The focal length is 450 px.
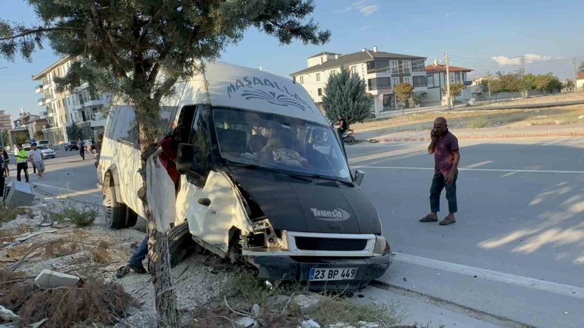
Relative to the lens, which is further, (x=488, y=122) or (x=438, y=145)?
(x=488, y=122)

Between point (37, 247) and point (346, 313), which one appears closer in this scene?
point (346, 313)

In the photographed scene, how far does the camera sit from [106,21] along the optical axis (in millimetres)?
2963

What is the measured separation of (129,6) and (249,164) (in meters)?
2.32

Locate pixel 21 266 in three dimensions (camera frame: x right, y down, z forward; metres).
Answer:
(-3.37, 1.27, 5.56)

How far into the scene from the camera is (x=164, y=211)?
3174 millimetres

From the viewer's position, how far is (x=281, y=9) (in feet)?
15.1

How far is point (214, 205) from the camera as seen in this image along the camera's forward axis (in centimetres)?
448

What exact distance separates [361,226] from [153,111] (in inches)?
96.5

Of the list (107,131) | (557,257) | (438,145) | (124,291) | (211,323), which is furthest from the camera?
(107,131)

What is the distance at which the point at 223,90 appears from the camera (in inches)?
215

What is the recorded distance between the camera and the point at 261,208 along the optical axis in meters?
4.15

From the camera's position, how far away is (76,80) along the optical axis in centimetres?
343

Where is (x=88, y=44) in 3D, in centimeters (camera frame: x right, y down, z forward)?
(-135, -79, 296)

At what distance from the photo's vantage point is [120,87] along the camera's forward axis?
2812 millimetres

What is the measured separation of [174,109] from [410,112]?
59.1m

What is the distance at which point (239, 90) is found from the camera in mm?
5555

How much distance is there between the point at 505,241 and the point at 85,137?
8142 centimetres

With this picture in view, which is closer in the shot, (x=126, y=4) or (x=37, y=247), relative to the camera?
(x=126, y=4)

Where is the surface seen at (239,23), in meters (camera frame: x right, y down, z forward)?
(-0.35, -0.93, 2.95)

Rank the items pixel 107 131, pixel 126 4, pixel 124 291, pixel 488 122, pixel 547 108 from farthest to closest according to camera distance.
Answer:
1. pixel 547 108
2. pixel 488 122
3. pixel 107 131
4. pixel 124 291
5. pixel 126 4

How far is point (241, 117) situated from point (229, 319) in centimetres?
240

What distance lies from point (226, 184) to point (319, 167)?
4.24 feet
